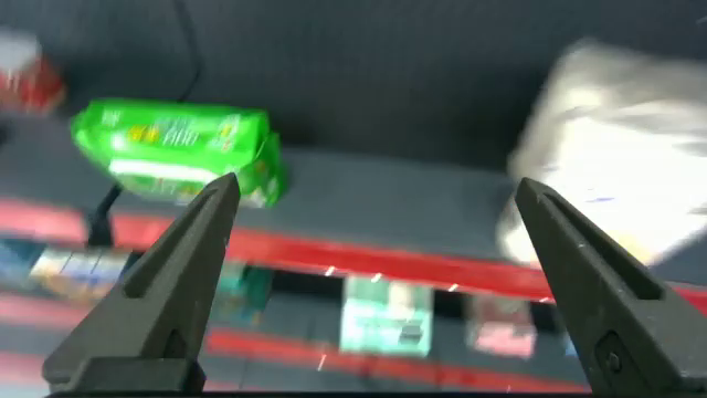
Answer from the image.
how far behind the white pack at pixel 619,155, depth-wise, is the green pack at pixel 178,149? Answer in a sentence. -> The gap is 0.082 meters.
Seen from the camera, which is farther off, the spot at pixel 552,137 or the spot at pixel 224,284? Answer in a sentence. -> The spot at pixel 224,284 is the farther one.
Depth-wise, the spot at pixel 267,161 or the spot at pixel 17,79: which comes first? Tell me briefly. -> Closer: the spot at pixel 267,161
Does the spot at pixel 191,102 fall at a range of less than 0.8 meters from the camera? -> yes
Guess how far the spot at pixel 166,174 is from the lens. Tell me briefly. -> About 0.353 meters from the camera.
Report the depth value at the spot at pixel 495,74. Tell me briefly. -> Looks like 0.529 meters.
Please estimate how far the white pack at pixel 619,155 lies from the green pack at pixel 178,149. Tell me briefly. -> Straight line: 0.374 meters.
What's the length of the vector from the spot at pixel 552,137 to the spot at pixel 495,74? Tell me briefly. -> About 0.239 meters apart.
